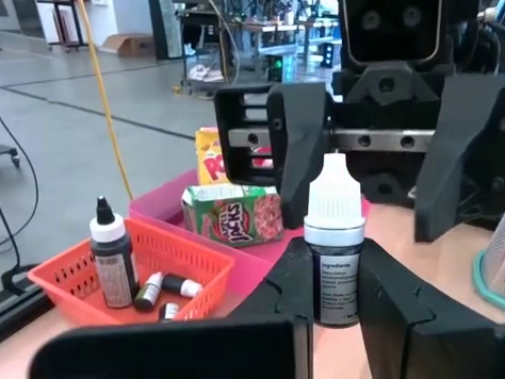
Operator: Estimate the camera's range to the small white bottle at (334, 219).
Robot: ~9.4 centimeters
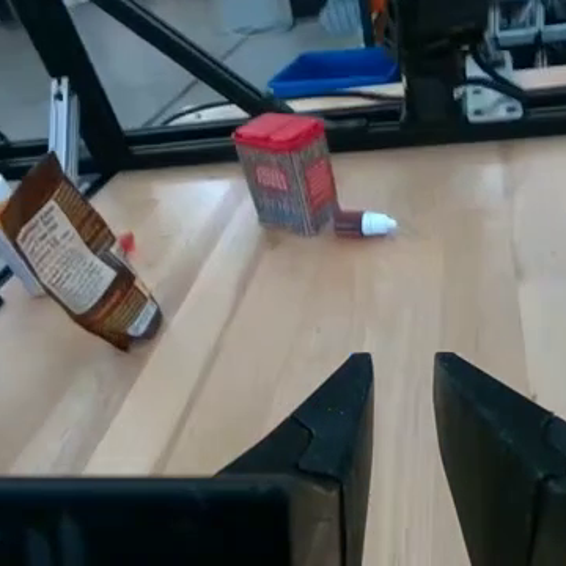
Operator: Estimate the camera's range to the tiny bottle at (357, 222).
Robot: ~39.0 centimeters
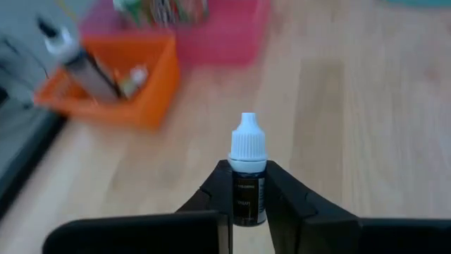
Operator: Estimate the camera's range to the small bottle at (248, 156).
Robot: ~9.3 centimeters
